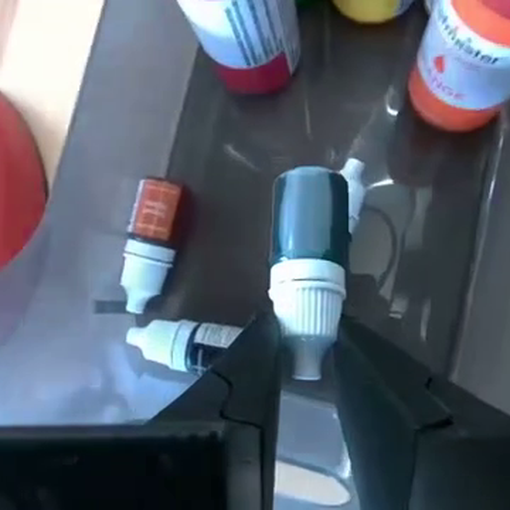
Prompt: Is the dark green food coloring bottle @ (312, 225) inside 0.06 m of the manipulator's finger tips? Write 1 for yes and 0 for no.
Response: 1

